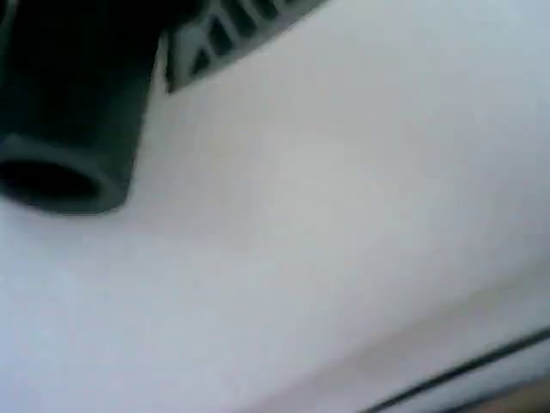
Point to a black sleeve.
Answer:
(69, 111)

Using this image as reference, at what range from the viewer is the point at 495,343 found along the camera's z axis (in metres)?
0.141

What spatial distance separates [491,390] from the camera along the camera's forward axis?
141 mm

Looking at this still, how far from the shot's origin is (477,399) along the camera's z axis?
0.142 m
